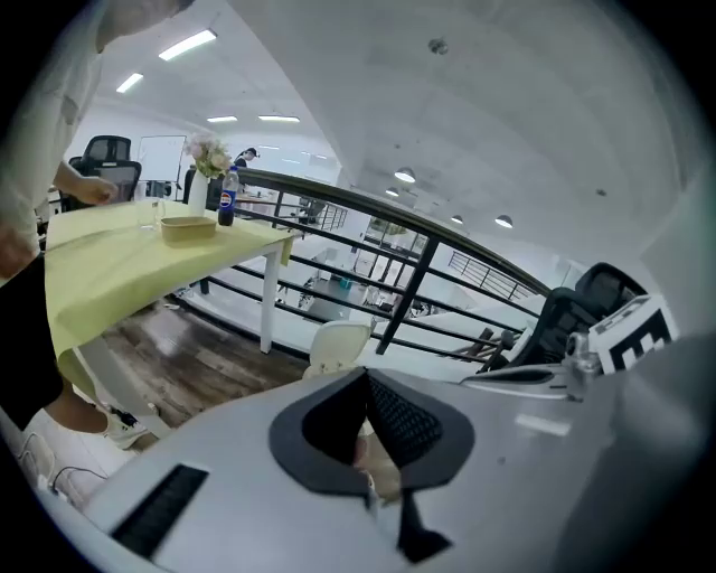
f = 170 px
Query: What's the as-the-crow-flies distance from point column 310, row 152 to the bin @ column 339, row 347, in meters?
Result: 5.23 m.
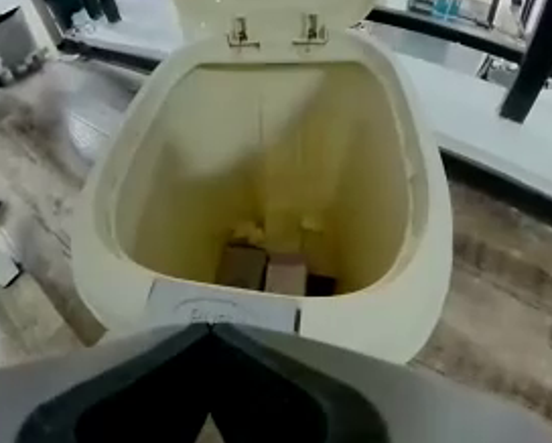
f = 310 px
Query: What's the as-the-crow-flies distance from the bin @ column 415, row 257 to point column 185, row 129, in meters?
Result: 0.23 m.
